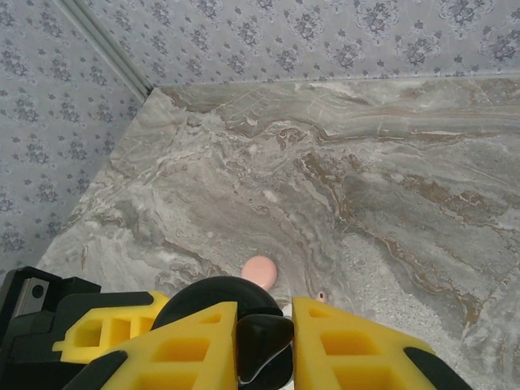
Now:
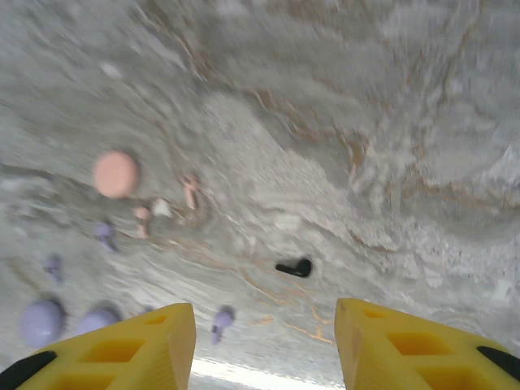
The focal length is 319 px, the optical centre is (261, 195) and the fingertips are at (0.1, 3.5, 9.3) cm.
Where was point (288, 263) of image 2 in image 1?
out of view
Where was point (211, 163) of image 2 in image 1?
[340, 286]
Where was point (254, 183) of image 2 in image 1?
[375, 312]
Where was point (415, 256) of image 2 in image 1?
out of view
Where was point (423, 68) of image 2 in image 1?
out of view
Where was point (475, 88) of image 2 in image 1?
out of view
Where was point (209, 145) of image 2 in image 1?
[340, 271]
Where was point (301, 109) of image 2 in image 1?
[422, 263]
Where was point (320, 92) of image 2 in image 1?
[441, 254]
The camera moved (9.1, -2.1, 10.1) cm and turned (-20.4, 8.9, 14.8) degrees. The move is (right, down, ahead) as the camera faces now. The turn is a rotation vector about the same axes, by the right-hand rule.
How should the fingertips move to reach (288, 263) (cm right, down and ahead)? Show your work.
Match in image 1: out of view, so can't triangulate
Depth by eye ≈ 28.3 cm
Right of the camera = (x - centre x) · depth / focal length = (288 - 261) · 28.3 / 319 = 2.4 cm
Down from the camera = (y - centre y) · depth / focal length = (263 - 195) · 28.3 / 319 = 6.0 cm
Offset = (right, down, depth) - fingertips = (2.4, 6.0, 28.3) - (0.1, 3.5, 9.3) = (2.3, 2.5, 19.0) cm
Between the fingers? no
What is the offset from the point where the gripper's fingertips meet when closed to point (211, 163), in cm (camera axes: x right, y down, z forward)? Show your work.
Match in image 1: (340, 286)
Lens distortion: small
Corrected for the turn = (340, 286) rotated by (20.4, -8.9, -14.8) degrees = (293, 155)
Parallax in x = 293 - 211 = 82 px
Pixels from centre = 293 - 261 = 32 px
Depth = (focal length · move right - pixels from centre · move ahead) / parallax = (319 · 9.1 - 32 · 10.1) / 82 = (2902.9 - 323.2) / 82 = 2579.7 / 82 = 31.5 cm
Right of the camera = (x - centre x) · depth / focal length = (211 - 261) · 31.5 / 319 = -4.9 cm
Down from the camera = (y - centre y) · depth / focal length = (163 - 195) · 31.5 / 319 = -3.2 cm
Offset = (right, down, depth) - fingertips = (-4.9, -3.2, 31.5) - (0.1, 3.5, 9.3) = (-5.0, -6.7, 22.2) cm
Between the fingers? no
